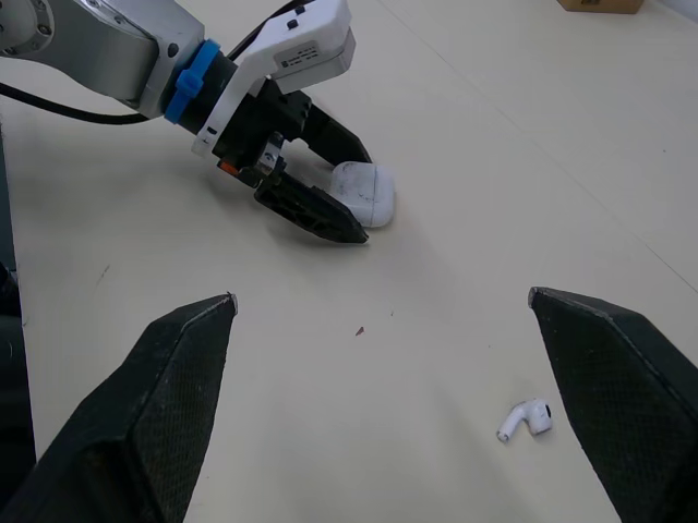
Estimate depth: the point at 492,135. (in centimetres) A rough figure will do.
38 centimetres
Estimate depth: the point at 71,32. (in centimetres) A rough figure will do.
21 centimetres
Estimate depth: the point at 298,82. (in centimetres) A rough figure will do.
23 centimetres
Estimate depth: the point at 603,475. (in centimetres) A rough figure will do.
8 centimetres
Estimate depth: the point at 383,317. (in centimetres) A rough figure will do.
26 centimetres
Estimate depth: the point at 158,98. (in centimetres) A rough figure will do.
24 centimetres
